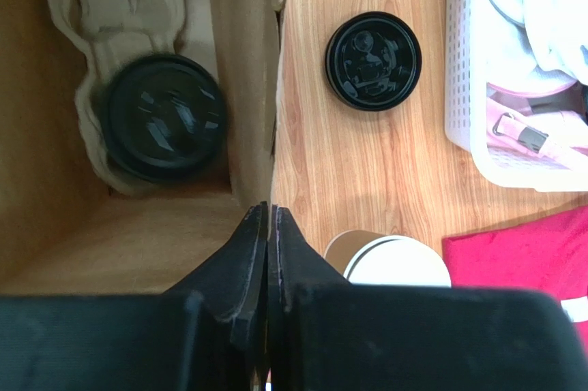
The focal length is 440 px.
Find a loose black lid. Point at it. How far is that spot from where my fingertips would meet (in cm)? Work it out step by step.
Where the fingertips would meet: pixel (265, 216), depth: about 14.9 cm
Loose black lid: pixel (373, 60), depth: about 41.9 cm
Ahead = object depth - fingertip depth = 41.9 - 14.9 = 27.0 cm
Right of the fingertips: about 10.2 cm
Down from the fingertips: about -11.8 cm
Straight-line distance = sqrt(ahead^2 + right^2 + down^2) = sqrt(27.0^2 + 10.2^2 + (-11.8)^2) = 31.2 cm
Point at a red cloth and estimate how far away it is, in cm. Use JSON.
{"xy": [575, 280], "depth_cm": 47.5}
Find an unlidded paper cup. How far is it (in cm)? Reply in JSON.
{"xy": [389, 259], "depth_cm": 34.0}
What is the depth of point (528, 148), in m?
0.39
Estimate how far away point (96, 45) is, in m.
0.35
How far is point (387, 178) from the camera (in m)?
0.45
